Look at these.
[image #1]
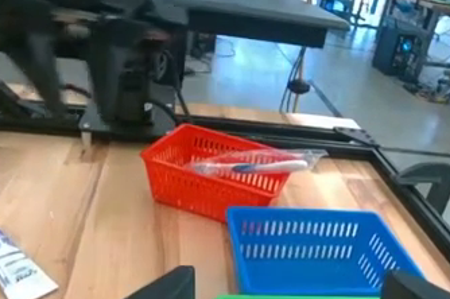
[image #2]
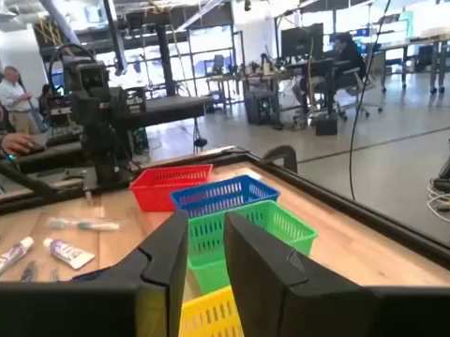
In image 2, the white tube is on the left.
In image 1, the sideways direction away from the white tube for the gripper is right.
